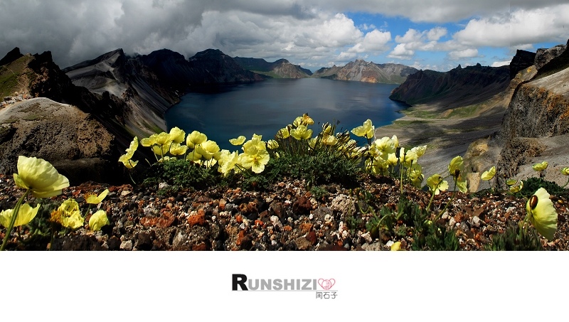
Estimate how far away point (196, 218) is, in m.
1.771
